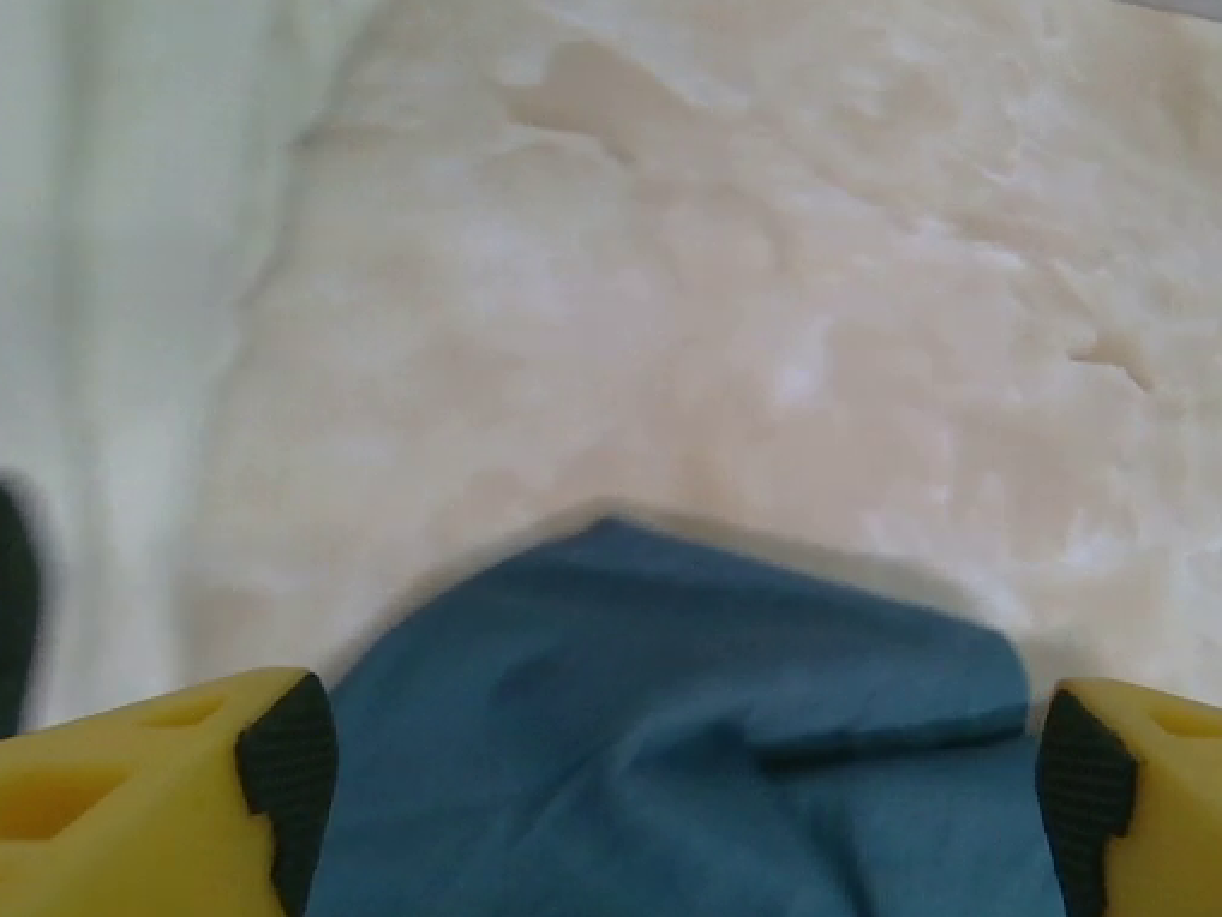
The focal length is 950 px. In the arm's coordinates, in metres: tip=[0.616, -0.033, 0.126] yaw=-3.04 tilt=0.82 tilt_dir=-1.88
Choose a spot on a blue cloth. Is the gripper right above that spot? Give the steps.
Blue cloth: at (642, 735)
Spot straight below the gripper: (487, 684)
Offset right in the picture ≈ 0.026 m
Offset up in the picture ≈ -0.009 m
Picture right, in the arm's axes = (cos(yaw), sin(yaw)) = (cos(-3.04), sin(-3.04)) = (-0.995, -0.101)
Picture up, in the arm's axes = (-sin(yaw), cos(yaw)) = (0.101, -0.995)
Move = offset right · picture right + offset up · picture up = 0.026 · (-0.995, -0.101) + (-0.009) · (0.101, -0.995) = (-0.027, 0.006) m
Target = tip + move = (0.616, -0.033) + (-0.027, 0.006) = (0.589, -0.027) m
Length of the move = √((-0.027)² + 0.006²) = 0.028 m
Lined up (within 0.02 m)? 0.028 ≥ 0.02, so no
